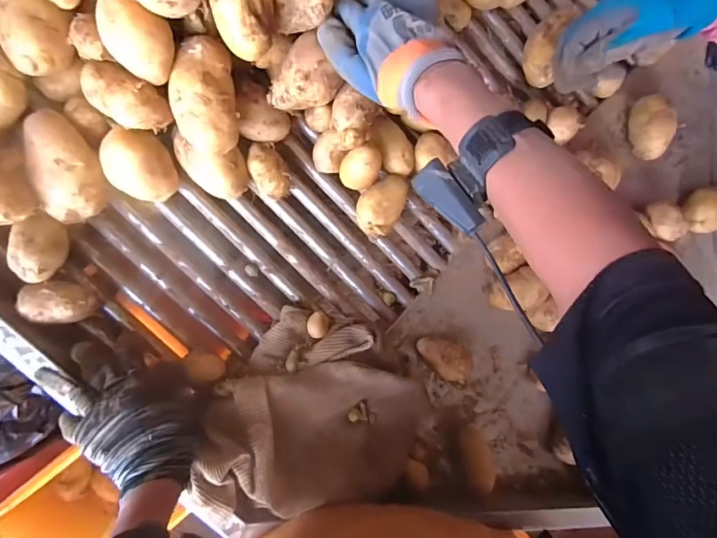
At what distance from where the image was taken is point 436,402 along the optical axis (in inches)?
21.34

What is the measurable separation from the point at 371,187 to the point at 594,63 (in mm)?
260

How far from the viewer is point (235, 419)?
443mm

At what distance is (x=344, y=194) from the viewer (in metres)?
0.512

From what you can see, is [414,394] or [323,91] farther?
[414,394]

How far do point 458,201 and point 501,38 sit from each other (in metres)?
0.341

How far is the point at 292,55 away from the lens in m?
0.409

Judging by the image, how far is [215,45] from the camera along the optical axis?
40.0cm

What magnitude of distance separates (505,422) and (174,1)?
60.1 centimetres

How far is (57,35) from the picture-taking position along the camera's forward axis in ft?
1.241

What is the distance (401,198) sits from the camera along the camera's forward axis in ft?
1.600

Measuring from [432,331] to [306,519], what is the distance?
0.256 meters

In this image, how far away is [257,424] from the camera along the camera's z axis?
0.447 meters

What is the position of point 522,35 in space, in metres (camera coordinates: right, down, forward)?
(0.219, -0.312, 0.556)

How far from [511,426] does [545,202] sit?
15.63 inches

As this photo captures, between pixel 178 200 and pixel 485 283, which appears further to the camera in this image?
pixel 485 283

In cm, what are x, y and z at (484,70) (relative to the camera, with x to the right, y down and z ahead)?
(16.6, -26.2, 54.8)

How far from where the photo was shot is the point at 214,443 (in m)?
0.435

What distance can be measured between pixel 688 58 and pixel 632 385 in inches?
24.68

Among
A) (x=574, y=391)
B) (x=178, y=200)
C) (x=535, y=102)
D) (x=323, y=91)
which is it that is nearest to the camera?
(x=574, y=391)

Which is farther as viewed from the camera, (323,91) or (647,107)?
(647,107)

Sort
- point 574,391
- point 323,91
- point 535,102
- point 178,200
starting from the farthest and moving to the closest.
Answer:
1. point 535,102
2. point 178,200
3. point 323,91
4. point 574,391

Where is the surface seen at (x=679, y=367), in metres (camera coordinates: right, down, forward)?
(0.163, 0.050, 0.211)
